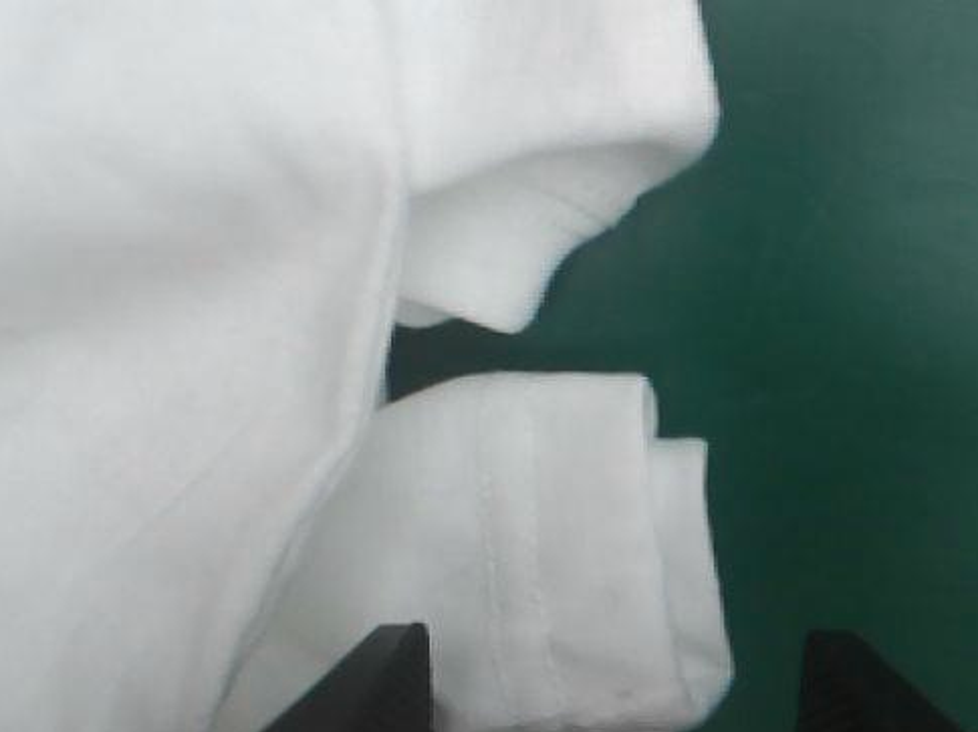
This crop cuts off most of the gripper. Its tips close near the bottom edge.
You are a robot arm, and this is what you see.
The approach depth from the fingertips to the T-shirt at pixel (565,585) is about 0.013m.
